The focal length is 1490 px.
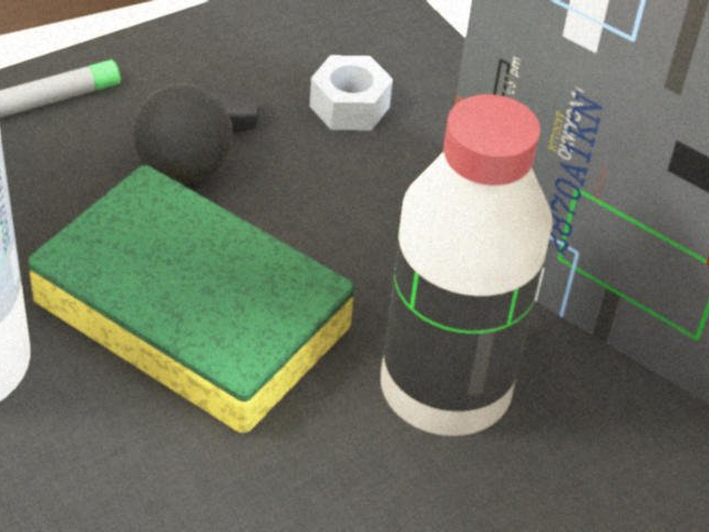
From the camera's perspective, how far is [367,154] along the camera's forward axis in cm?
67.1

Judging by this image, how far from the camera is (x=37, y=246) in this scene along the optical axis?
61.9 cm

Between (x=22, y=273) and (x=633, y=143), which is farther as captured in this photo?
(x=22, y=273)

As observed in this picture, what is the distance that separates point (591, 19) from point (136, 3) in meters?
1.343

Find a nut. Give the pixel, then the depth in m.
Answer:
(350, 92), 0.699 m

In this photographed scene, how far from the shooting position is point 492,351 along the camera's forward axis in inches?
21.03

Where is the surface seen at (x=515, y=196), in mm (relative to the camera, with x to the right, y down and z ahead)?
(53, -23, 493)

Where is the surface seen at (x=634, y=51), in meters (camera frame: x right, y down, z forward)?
(0.095, -0.073, 0.510)

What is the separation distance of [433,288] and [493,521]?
3.66 inches

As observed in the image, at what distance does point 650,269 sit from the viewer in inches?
22.20

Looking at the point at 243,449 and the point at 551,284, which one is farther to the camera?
the point at 551,284

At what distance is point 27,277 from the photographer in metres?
0.607

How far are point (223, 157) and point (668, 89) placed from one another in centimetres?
20.6

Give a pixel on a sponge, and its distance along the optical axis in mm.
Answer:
(193,296), 572 mm

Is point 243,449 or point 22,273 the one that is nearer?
point 243,449

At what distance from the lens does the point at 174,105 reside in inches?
24.48

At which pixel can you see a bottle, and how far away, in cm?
(466,272), 50.1 cm

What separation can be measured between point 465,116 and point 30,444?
204 mm

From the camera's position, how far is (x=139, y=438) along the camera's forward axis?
0.557 meters

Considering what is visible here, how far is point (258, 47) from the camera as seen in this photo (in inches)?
28.26
